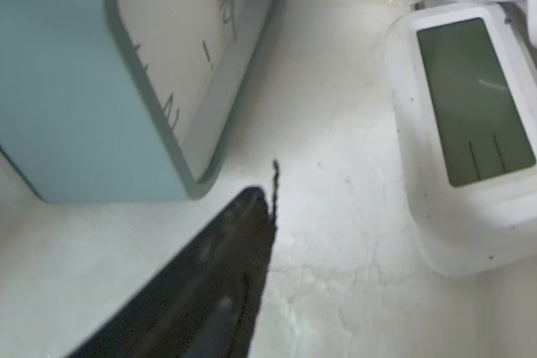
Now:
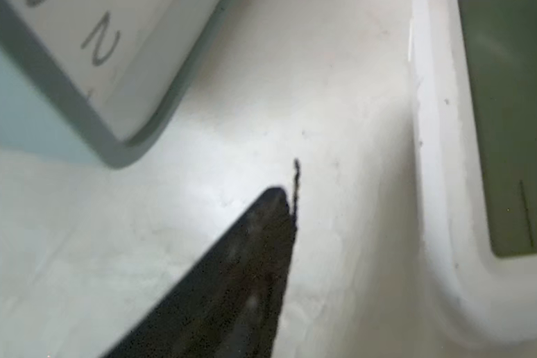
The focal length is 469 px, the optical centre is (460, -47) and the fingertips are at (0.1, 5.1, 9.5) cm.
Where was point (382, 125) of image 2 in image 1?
[378, 147]
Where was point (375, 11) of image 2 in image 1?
[361, 69]
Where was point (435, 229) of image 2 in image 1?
[409, 179]
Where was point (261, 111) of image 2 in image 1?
[284, 156]
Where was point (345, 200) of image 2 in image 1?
[358, 204]
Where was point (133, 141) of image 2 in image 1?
[202, 180]
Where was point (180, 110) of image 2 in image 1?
[226, 162]
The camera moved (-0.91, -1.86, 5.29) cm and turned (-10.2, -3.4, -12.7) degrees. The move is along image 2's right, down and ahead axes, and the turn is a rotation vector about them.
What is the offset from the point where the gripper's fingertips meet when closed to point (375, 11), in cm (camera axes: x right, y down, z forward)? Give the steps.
Same point in image 1: (361, 69)
Lens distortion: small, but non-square pixels can throw off triangulation
Estimated depth ~ 15.2 cm
Right of the camera = (x - centre x) * depth / focal length = (375 - 460) * 15.2 / 469 = -2.8 cm
Down from the camera = (y - centre y) * depth / focal length = (11 - (-47)) * 15.2 / 469 = 1.9 cm
Offset = (right, down, depth) - fingertips = (-2.8, 1.9, 15.2) - (0.1, 5.1, 9.5) = (-2.9, -3.2, 5.7) cm
Between the fingers? no
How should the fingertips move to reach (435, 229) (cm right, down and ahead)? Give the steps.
Same point in image 1: (409, 179)
Lens distortion: small
Without the rotation = (409, 179) rotated by (10.2, 3.4, 12.7) degrees = (403, 71)
Shift in y = 71 - 229 = -158 px
Pixels from centre = 71 - (-47) = 118 px
Depth = (focal length * move down - pixels from centre * move ahead) / shift = (469 * (-1.86) - 118 * 5.29) / (-158) = (-872.34 - 624.22) / (-158) = -1496.56 / (-158) = 9.5 cm
Right of the camera ~ -0.5 cm
Down from the camera ~ 5.2 cm
Offset = (right, down, depth) - fingertips = (-0.5, 5.2, 9.5) - (0.1, 5.1, 9.5) = (-0.6, 0.1, 0.0) cm
Between the fingers? yes
